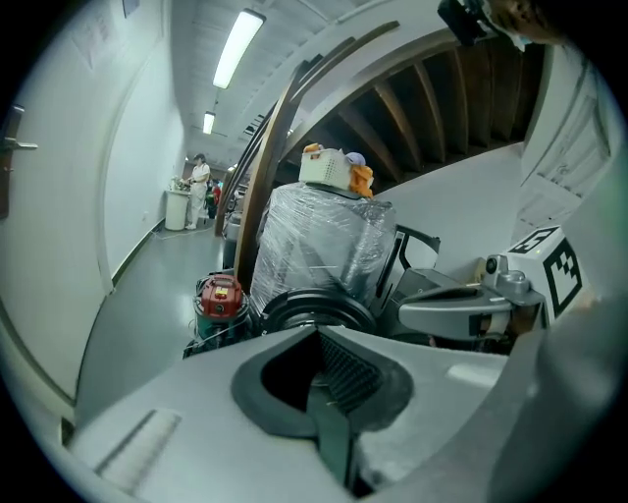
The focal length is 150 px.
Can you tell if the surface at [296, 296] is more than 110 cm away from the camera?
no
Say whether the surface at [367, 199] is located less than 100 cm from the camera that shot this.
yes
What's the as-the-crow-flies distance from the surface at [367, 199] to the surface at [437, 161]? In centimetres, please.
approximately 140.9 cm
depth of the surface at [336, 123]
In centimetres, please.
approximately 79.6 cm
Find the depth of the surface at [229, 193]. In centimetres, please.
approximately 214.3 cm
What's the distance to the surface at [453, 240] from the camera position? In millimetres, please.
approximately 1118 mm
